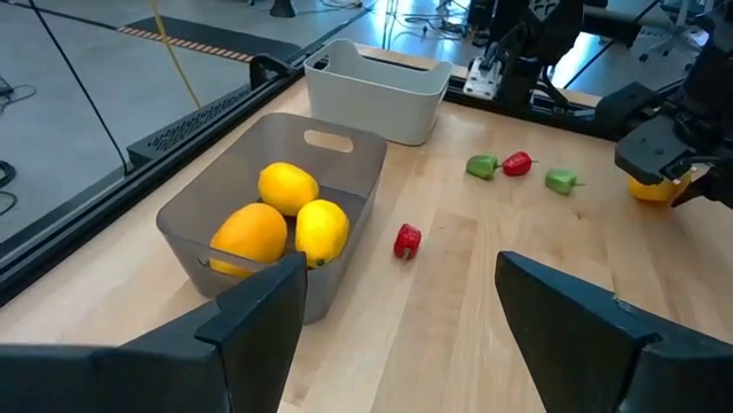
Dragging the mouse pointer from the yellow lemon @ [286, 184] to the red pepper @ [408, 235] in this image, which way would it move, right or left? Right
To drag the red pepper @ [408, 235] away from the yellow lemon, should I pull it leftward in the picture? No
